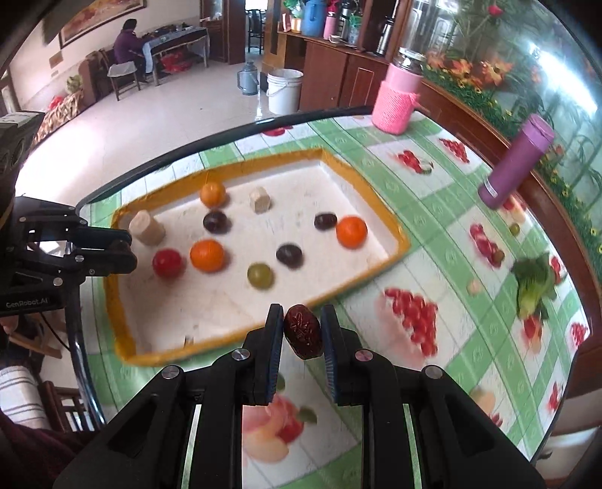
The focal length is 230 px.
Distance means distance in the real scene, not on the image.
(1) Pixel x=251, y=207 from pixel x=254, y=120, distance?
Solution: 1.800 m.
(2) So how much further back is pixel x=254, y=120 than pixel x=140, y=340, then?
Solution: 1.521 m.
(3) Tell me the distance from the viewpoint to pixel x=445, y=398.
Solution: 0.052 m.
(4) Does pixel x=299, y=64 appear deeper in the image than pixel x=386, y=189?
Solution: Yes.
